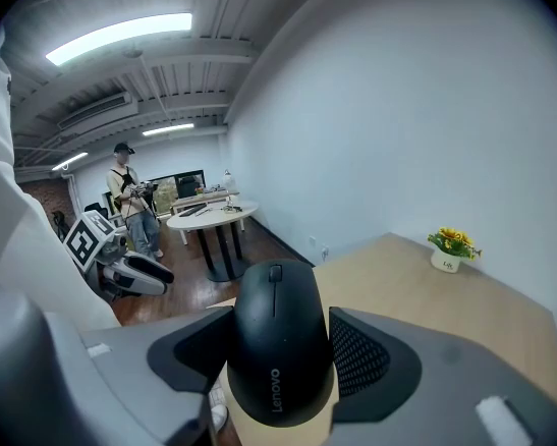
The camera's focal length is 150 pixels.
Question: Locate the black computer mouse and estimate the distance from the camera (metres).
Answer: (276, 342), 0.08 m

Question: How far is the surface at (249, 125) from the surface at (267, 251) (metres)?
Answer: 2.22 m

